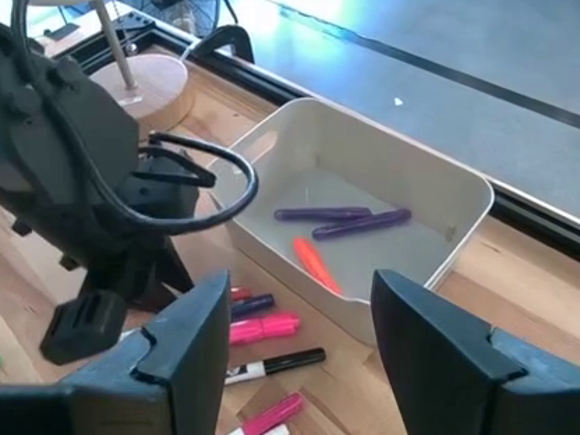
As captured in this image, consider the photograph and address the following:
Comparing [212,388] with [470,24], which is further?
[470,24]

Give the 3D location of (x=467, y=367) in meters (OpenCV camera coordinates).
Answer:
(0.025, 0.021, 0.066)

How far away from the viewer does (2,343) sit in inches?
14.61

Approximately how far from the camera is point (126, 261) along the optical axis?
0.983ft

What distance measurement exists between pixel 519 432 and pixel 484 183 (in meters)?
0.303

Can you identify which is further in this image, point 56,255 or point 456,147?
point 456,147

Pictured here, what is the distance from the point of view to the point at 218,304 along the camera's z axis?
8.6 centimetres

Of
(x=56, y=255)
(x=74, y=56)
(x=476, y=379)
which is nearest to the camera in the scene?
(x=476, y=379)

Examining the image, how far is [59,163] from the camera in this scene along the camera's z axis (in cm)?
20.3

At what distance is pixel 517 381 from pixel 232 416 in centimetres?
30.0

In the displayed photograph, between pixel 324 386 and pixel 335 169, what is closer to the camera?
pixel 324 386

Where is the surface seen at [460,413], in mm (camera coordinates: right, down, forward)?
(26, 29, 69)

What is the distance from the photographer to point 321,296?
0.337 m

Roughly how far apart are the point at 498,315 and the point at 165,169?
272 mm

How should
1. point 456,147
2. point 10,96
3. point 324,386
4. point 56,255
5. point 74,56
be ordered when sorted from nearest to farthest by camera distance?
1. point 10,96
2. point 324,386
3. point 56,255
4. point 74,56
5. point 456,147

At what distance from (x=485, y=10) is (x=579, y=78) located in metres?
0.646

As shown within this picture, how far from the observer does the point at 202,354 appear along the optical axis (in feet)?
0.248

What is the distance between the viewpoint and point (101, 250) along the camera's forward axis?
292 mm

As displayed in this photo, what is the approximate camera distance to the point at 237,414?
32.4 cm

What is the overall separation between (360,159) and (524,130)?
1.579 metres

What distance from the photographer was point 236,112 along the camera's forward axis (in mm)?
540

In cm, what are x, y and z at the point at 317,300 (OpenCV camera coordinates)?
(2.1, 6.4, 35.4)

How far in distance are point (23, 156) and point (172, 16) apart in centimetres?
200.4
